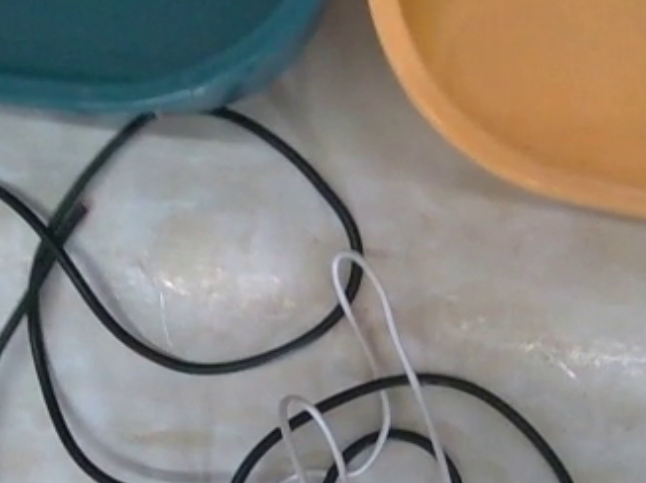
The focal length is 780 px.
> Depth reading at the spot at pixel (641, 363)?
8.2 inches
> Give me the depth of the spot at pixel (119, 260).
8.6 inches
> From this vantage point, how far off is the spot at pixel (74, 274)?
8.4 inches
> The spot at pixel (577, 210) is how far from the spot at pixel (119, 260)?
5.0 inches
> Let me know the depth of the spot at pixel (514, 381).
8.3 inches
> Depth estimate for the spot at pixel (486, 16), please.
8.3 inches
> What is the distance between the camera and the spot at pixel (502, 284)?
8.3 inches
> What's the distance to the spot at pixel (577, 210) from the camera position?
8.3 inches
